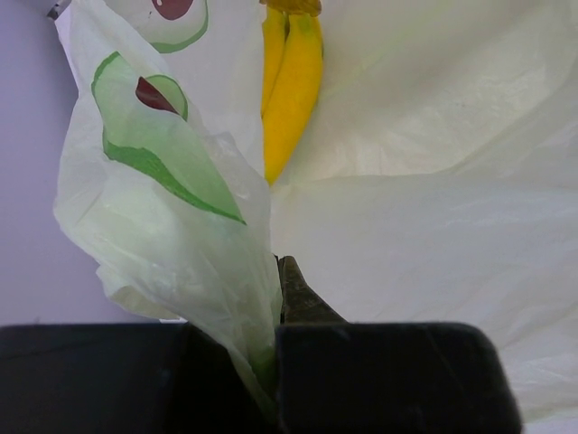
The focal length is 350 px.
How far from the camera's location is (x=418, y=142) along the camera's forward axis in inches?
11.91

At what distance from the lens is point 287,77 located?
0.31 m

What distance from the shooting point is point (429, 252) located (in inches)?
11.72

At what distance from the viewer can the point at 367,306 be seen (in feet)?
1.04

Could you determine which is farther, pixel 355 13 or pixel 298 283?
pixel 355 13

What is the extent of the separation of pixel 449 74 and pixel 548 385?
0.26 m

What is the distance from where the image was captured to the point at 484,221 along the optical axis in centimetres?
28.1

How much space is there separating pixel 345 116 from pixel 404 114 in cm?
5.3

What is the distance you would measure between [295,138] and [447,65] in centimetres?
14.2

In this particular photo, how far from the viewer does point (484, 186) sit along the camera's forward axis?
28.2 centimetres

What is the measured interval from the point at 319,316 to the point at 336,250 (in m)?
0.25

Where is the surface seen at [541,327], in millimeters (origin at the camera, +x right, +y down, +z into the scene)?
(189, 80, 265)

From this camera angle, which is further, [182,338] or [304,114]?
[304,114]

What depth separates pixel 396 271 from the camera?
30.9 centimetres

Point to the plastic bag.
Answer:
[406,253]

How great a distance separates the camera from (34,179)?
15.91 inches

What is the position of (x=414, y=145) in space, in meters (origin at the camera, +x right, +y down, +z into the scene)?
(0.106, -0.066, 0.304)

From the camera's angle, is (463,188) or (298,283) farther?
(463,188)
